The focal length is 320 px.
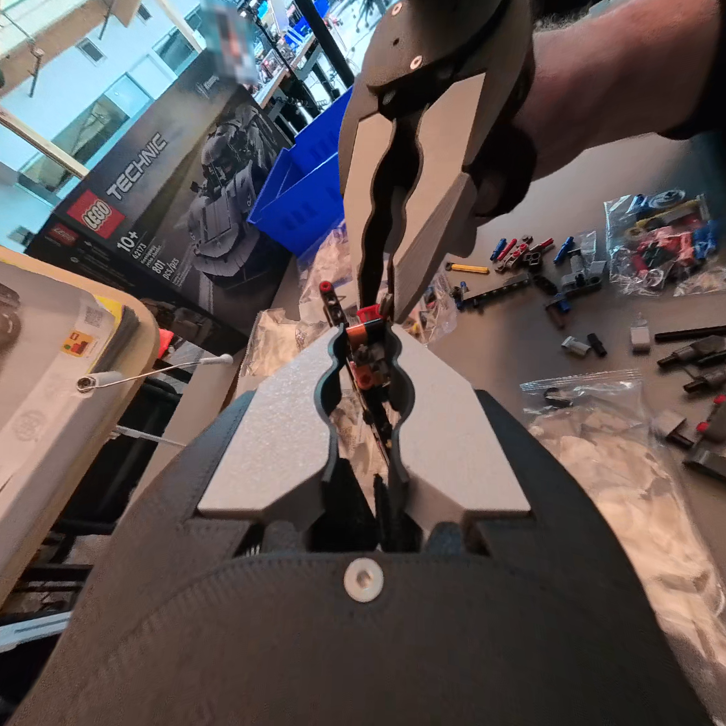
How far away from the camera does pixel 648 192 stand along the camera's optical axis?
0.744 ft

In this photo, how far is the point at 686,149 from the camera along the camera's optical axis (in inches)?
8.81

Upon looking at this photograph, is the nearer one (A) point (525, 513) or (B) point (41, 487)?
(A) point (525, 513)

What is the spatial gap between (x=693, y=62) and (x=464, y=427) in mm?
231

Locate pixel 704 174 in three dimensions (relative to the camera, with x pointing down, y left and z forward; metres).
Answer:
(-0.127, -0.230, 0.208)

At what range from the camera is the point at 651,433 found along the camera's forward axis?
0.539ft

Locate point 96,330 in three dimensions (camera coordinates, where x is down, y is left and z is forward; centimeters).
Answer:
(-2.4, 19.3, 23.2)

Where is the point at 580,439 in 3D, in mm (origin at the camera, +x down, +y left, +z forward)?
(44, -126, 182)

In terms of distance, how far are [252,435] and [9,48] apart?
737.1 centimetres

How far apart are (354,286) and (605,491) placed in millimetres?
294

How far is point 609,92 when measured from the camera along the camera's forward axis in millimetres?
162

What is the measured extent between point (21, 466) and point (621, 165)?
473mm

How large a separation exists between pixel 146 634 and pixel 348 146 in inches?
7.59

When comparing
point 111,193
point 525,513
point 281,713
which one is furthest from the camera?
point 111,193

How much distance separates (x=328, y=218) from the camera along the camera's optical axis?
459 mm

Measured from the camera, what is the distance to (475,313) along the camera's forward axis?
27.2 cm

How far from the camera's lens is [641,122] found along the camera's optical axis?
18.0cm

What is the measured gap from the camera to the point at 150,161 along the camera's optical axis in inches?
16.25

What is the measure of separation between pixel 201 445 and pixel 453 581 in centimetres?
6.1

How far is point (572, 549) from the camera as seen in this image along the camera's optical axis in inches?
2.23

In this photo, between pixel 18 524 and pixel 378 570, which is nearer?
pixel 378 570

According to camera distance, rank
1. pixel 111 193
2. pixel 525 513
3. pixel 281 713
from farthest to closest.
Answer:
pixel 111 193, pixel 525 513, pixel 281 713

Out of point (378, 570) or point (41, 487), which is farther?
point (41, 487)
